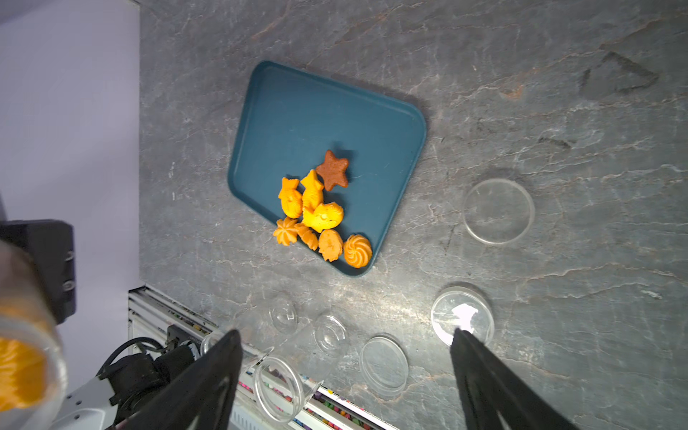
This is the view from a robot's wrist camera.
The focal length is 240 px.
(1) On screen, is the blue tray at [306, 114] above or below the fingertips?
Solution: Above.
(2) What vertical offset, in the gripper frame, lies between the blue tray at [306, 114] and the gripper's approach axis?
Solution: 4.5 centimeters up.
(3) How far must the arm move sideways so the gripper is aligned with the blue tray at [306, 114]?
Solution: 6.2 centimeters to the left.
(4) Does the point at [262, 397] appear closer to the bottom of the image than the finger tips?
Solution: Yes.
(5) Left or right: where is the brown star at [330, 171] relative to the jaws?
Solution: Left.
